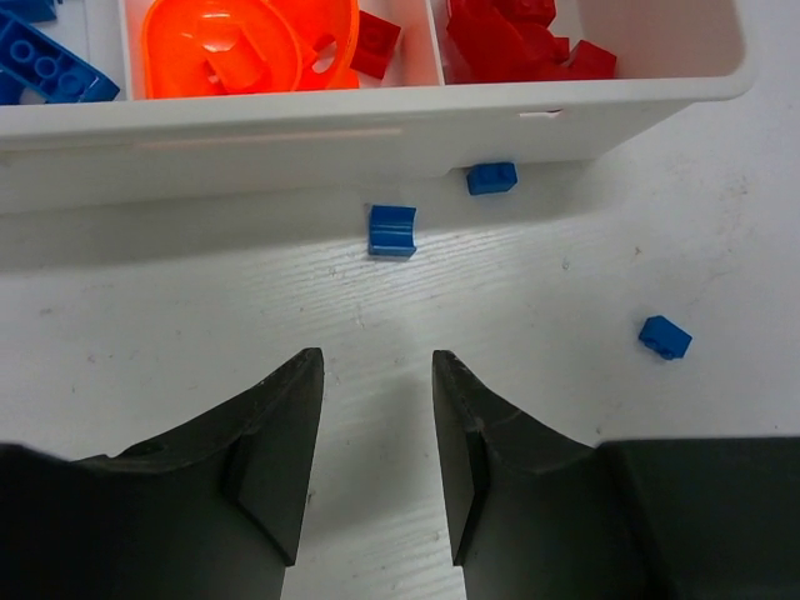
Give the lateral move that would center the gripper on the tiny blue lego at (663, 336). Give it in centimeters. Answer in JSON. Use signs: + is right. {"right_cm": 10.6}
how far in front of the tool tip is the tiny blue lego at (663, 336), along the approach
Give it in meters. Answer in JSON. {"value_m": 0.027}
